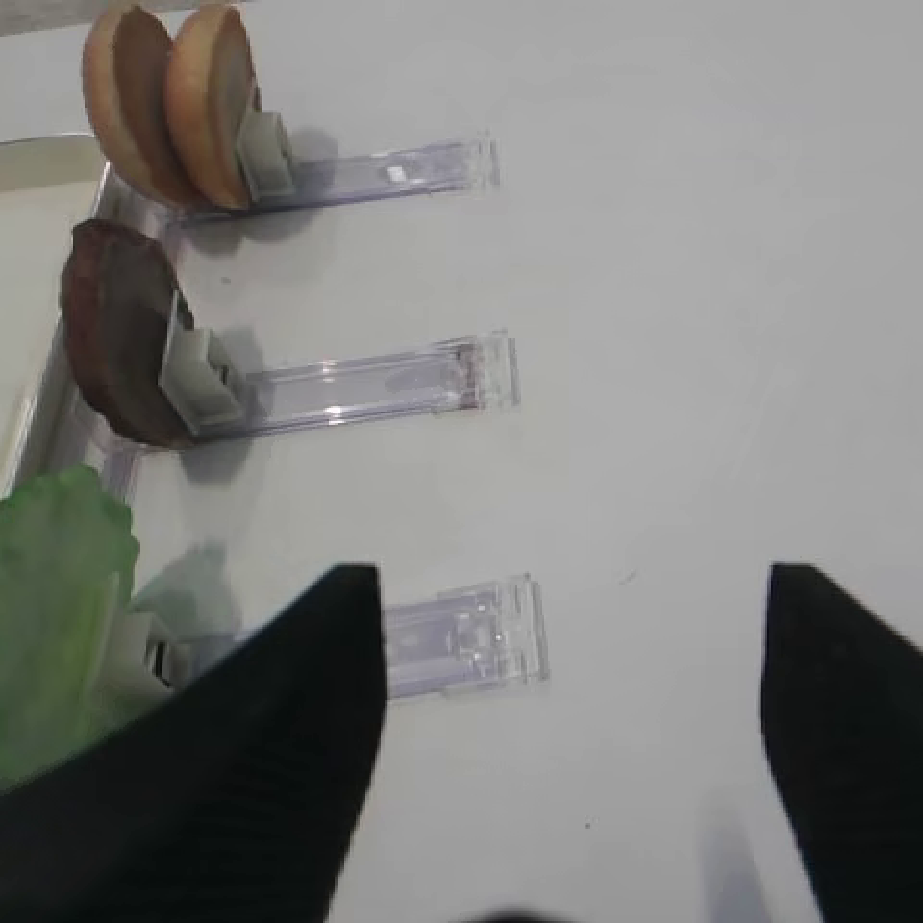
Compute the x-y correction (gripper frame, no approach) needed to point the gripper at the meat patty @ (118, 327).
7 inches to the left / 1 inch down.

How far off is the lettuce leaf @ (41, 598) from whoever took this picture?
About 11 inches.

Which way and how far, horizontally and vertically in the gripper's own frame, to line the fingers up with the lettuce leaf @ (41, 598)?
6 inches to the left / 3 inches down.

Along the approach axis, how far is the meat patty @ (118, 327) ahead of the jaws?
About 9 inches.

